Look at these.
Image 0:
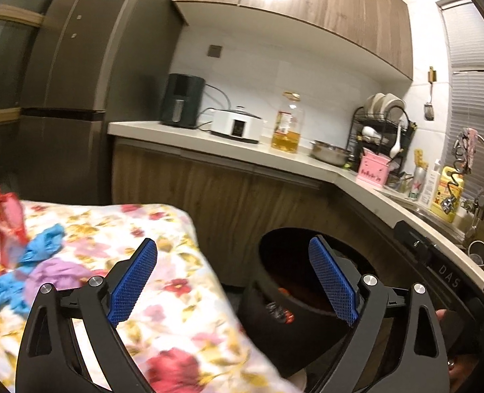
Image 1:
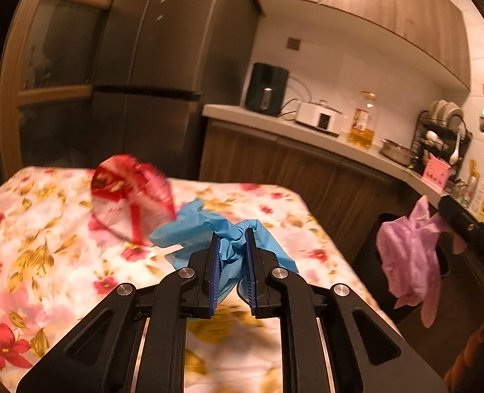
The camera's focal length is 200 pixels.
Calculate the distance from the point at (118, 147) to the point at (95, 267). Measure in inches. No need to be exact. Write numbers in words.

Thirty-five inches

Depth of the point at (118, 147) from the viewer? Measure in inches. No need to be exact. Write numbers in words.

Thirty-four inches

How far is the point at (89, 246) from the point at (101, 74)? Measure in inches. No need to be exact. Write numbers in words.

Forty-two inches

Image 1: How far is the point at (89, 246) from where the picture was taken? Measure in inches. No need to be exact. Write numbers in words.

Eight inches

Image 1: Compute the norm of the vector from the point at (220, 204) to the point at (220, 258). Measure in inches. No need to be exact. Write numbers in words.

Twelve inches

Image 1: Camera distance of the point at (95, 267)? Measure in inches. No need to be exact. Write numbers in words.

Seven inches

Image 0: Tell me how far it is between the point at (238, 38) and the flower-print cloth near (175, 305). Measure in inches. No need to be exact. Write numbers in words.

Fifty-six inches

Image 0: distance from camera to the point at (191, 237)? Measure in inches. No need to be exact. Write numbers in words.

Sixteen inches

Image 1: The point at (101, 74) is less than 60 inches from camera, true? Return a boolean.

True

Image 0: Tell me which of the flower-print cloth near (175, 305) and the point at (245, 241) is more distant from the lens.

The point at (245, 241)

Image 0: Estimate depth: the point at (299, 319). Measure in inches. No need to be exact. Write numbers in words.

Eight inches

